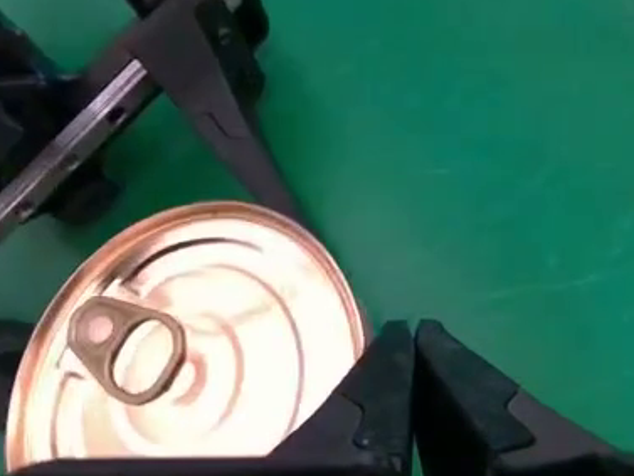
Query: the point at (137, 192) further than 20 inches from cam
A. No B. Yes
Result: A.
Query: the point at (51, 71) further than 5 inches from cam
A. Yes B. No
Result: A.
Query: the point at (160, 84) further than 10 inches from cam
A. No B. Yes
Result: A.
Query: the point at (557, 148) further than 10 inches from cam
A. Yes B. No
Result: B.
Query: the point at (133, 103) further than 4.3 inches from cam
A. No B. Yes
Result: B.
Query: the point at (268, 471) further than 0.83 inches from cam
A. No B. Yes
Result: B.
